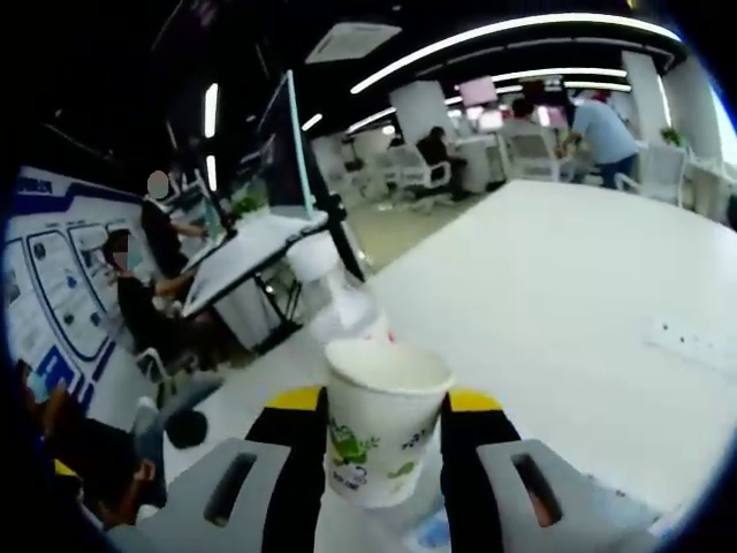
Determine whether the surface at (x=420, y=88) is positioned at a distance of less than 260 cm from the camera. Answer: no
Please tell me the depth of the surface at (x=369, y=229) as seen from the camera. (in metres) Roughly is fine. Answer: about 3.05 m
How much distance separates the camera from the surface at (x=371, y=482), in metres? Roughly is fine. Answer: about 0.08 m
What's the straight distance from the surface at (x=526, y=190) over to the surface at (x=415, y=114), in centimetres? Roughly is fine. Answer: about 483 cm
